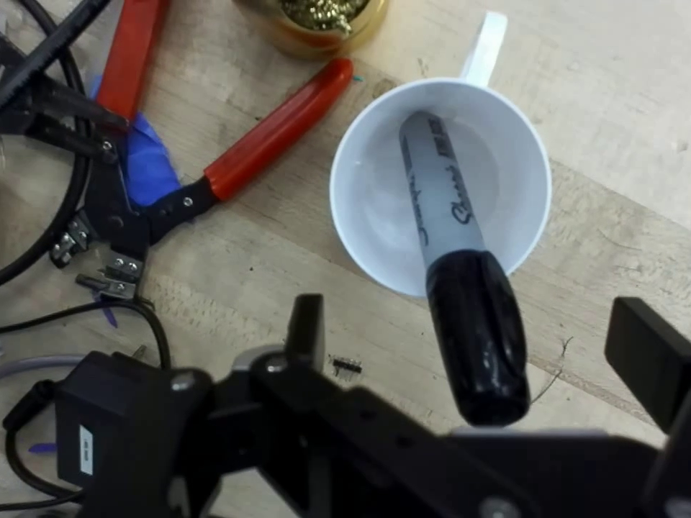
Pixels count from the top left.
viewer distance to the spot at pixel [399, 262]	8.3 in
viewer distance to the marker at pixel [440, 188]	7.3 in
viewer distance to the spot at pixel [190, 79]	10.1 in
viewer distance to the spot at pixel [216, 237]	10.6 in
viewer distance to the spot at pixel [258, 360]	4.6 in
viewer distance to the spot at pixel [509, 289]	5.7 in
